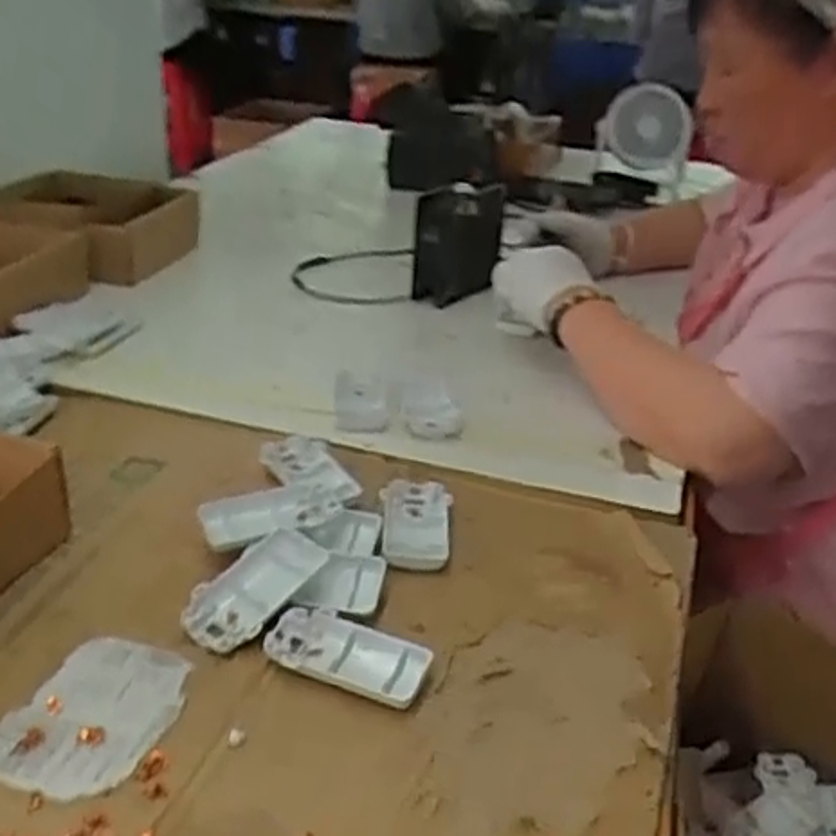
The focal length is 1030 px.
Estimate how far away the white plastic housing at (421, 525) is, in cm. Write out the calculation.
Opposite edges: (416, 480), (416, 572)
True span ~ 6.6 cm
Apparent span = 572 - 480 = 92 px
Distance = focal length * true span / apparent span = 1030 * 6.6 / 92 = 73.9 cm
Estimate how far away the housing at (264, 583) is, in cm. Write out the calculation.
Opposite edges: (300, 532), (197, 644)
True span ~ 9.6 cm
Apparent span = sqrt((300 - 197)**2 + (644 - 532)**2) = 152 px
Distance = focal length * true span / apparent span = 1030 * 9.6 / 152 = 65.1 cm
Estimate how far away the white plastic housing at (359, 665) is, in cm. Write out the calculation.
Opposite edges: (271, 628), (423, 683)
True span ~ 9.7 cm
Apparent span = sqrt((423 - 271)**2 + (683 - 628)**2) = 162 px
Distance = focal length * true span / apparent span = 1030 * 9.7 / 162 = 61.7 cm
